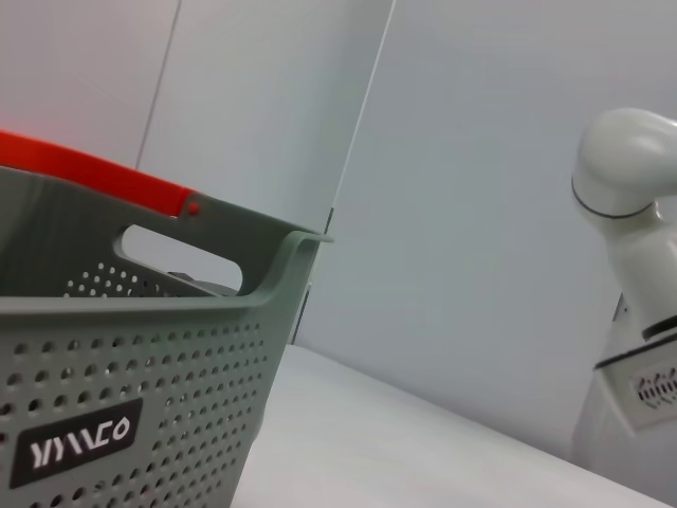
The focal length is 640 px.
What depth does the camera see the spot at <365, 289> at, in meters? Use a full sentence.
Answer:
The z-distance from the camera to the spot at <365, 289> is 0.907 m.
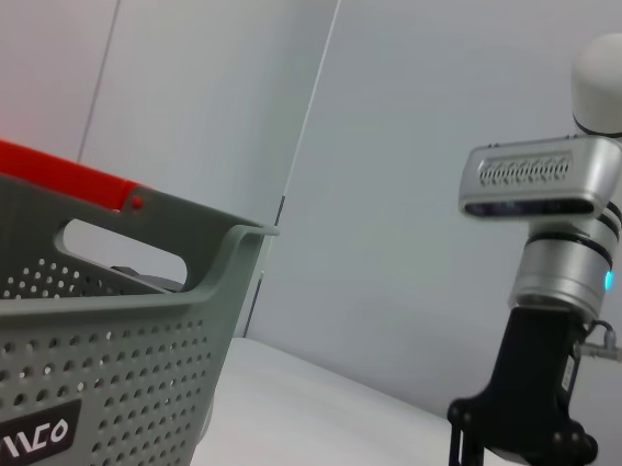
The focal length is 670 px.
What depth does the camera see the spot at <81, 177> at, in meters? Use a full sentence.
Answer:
The z-distance from the camera to the spot at <81, 177> is 0.473 m.
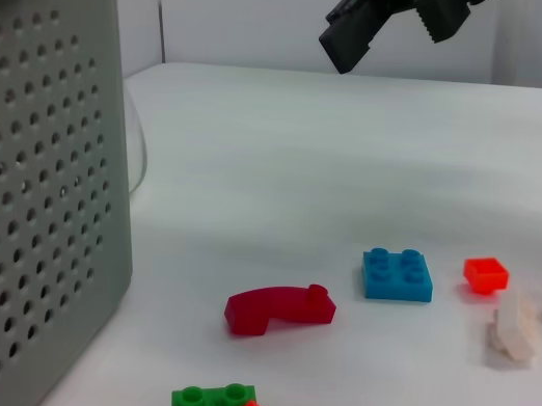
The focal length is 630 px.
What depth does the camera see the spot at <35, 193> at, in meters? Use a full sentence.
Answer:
The z-distance from the camera to the spot at <35, 193> is 0.213 m.
